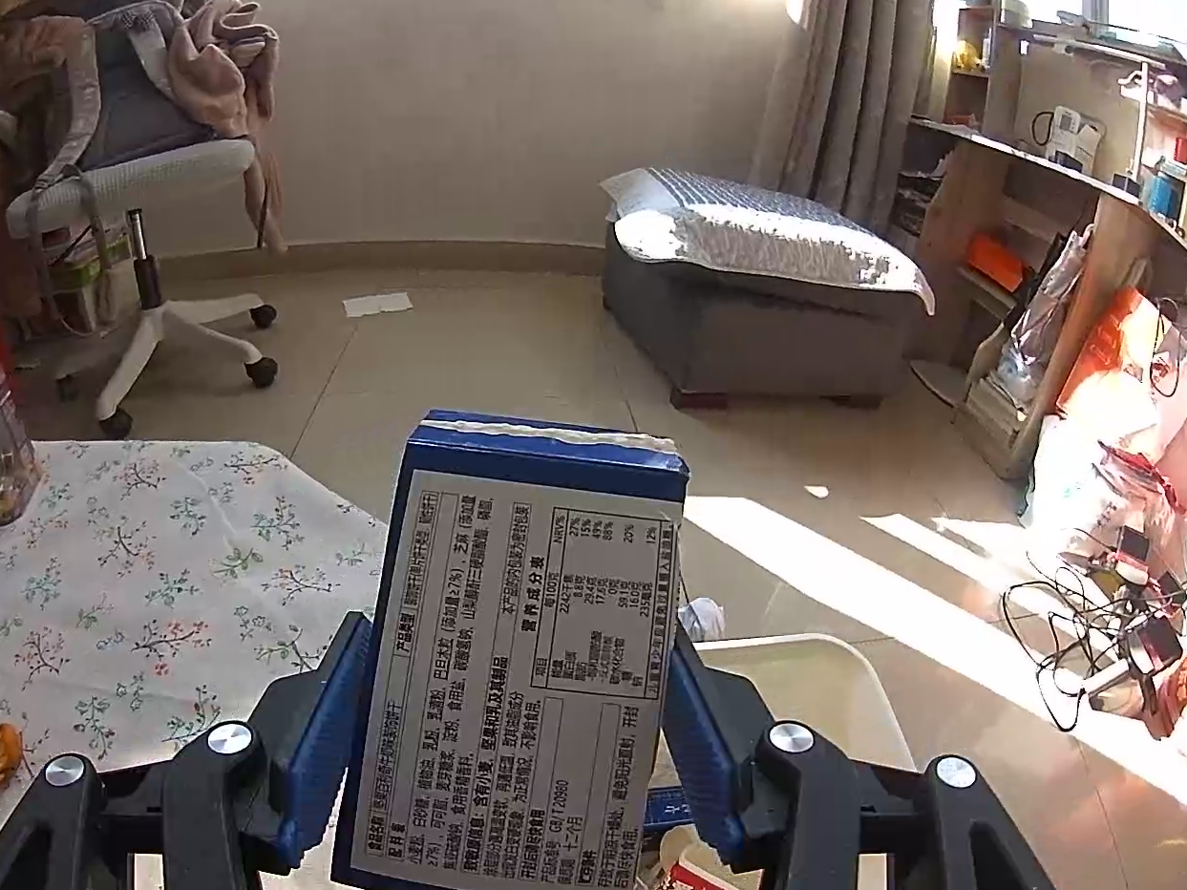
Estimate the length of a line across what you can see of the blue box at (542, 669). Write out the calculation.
Real size ≈ 5.3 cm
Edges: (371, 642), (662, 689)
Size in the image = √((662 − 371)² + (689 − 642)²) = 295 px
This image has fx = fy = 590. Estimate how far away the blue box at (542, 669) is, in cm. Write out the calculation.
Distance from the camera = focal length × real size ÷ size in the image = 590 × 5.3 ÷ 295 = 10.6 cm
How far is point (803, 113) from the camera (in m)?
1.204
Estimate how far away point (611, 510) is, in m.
0.110
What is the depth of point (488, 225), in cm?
165.3
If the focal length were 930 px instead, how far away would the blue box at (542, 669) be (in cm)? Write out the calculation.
Distance from the camera = focal length × real size ÷ size in the image = 930 × 5.3 ÷ 295 = 16.7 cm
